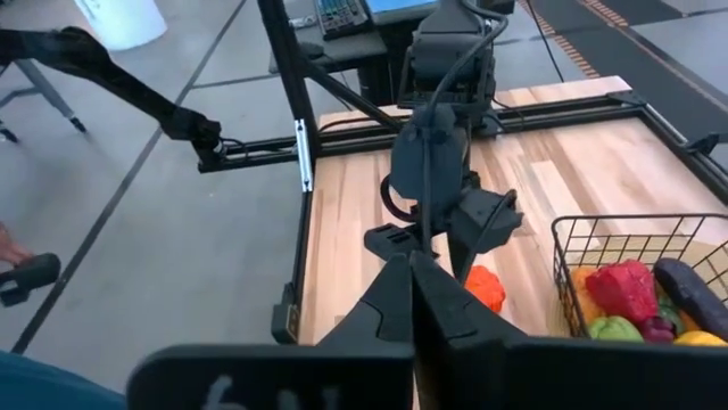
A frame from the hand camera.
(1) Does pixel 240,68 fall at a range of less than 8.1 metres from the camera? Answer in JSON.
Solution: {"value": true}
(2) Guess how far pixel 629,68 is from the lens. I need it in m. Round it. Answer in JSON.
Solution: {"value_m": 2.5}
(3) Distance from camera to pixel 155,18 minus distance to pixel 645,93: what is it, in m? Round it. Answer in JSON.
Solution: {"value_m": 1.9}
